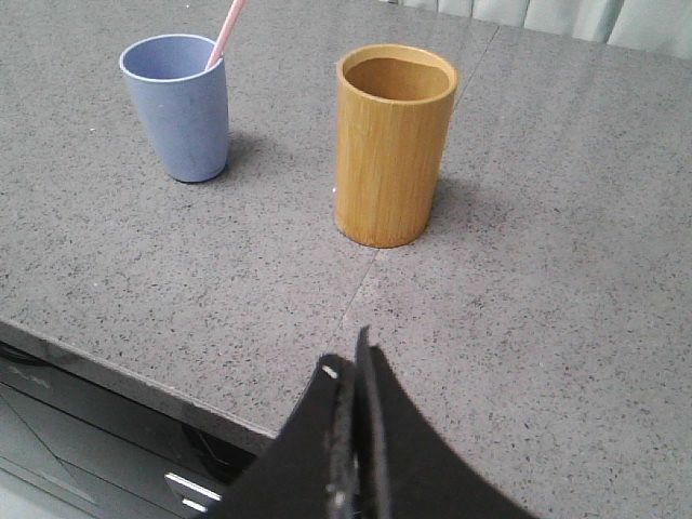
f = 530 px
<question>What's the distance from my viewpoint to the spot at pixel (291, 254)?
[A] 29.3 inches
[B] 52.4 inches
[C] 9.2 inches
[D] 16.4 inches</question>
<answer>[D] 16.4 inches</answer>
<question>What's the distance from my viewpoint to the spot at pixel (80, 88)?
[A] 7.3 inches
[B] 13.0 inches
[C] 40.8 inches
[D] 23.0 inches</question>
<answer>[D] 23.0 inches</answer>
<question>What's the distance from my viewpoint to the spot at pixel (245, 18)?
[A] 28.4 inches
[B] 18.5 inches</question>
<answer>[A] 28.4 inches</answer>
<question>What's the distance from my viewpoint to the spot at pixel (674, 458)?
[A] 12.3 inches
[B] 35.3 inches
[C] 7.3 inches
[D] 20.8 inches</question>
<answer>[A] 12.3 inches</answer>
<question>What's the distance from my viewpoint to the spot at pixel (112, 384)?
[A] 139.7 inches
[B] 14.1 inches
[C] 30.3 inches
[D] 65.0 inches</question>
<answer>[B] 14.1 inches</answer>
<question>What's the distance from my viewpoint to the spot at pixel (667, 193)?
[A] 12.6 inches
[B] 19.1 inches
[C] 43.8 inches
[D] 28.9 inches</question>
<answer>[B] 19.1 inches</answer>
